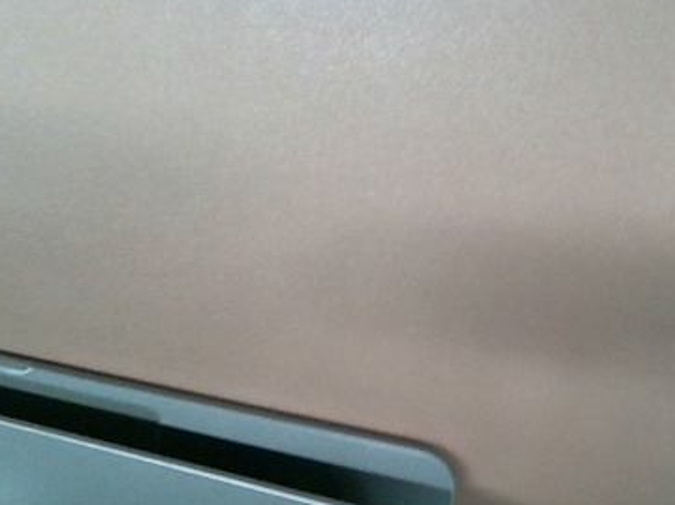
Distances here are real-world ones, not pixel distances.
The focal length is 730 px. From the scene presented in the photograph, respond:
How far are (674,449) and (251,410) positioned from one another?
0.11 meters

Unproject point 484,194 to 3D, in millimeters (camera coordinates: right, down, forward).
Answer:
(36, -14, 179)

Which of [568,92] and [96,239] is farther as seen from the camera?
[96,239]

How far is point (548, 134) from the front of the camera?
174 mm

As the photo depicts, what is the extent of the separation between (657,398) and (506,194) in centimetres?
6.4

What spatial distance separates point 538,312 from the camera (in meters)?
0.18

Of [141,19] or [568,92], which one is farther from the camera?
[141,19]

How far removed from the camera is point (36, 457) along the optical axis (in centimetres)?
19.0

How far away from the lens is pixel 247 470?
19.9 cm

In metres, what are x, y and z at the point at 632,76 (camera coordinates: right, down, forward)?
(0.068, -0.040, 0.167)

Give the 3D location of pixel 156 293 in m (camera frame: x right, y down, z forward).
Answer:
(-0.050, 0.012, 0.205)

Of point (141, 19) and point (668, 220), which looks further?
point (141, 19)

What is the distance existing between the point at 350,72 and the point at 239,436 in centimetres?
10.0

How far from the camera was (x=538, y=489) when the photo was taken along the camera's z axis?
7.35 inches

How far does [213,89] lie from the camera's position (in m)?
0.19

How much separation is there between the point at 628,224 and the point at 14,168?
165 mm

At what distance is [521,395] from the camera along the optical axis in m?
0.18

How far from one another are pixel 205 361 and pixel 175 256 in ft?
0.10

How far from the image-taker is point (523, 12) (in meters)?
0.17

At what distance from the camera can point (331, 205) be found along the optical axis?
189mm
